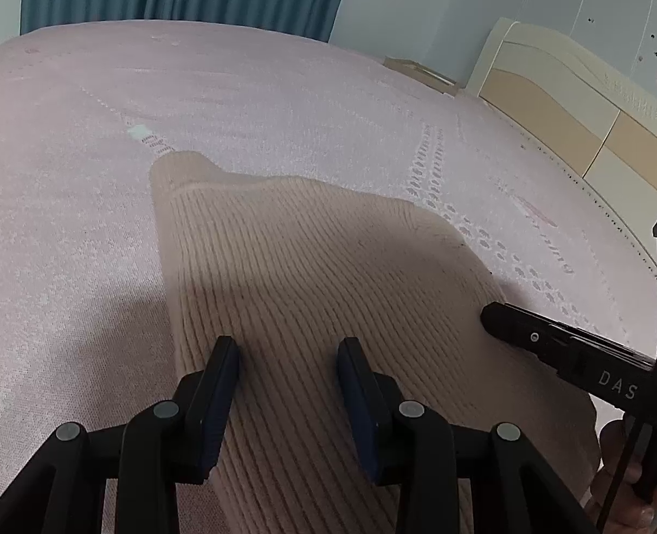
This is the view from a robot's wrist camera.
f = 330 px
<question>I want to know how far pixel (181, 15) is from pixel (478, 436). Use cm. Use a full sentence.</question>
<answer>Taking depth into account, pixel (181, 15) and pixel (478, 436) are 198.4 cm apart.</answer>
<question>Estimate how far from the lens pixel (332, 358) is. Use cm. Use a full sentence.</question>
<answer>Pixel (332, 358) lies at roughly 13.6 cm from the camera.</answer>
<question>how far is it pixel (28, 358) to pixel (201, 48)
Use cm. Use a full sentence.</question>
<answer>The segment joining pixel (28, 358) and pixel (201, 48) has a length of 78.4 cm.</answer>
<question>Which is the more distant of pixel (28, 358) and pixel (181, 15)? Use a full sentence.</question>
<answer>Of pixel (28, 358) and pixel (181, 15), the more distant from the viewpoint is pixel (181, 15).</answer>
<question>What's the z-distance of pixel (201, 48) from the camera (cm)? Use a full sentence.</question>
<answer>The camera's distance to pixel (201, 48) comes out to 62.9 cm.</answer>
